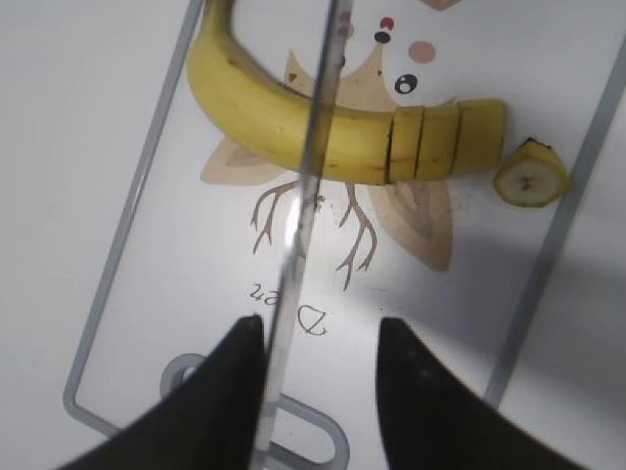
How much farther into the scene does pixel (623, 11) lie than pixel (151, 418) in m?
Approx. 0.147 m.
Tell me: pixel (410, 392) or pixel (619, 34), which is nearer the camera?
Pixel (410, 392).
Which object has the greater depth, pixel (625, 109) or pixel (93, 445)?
Pixel (93, 445).
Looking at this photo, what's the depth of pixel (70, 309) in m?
Approx. 0.295 m.
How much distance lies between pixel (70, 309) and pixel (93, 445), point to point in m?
Approx. 0.079 m.
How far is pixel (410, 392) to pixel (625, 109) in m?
Approx. 0.208 m.
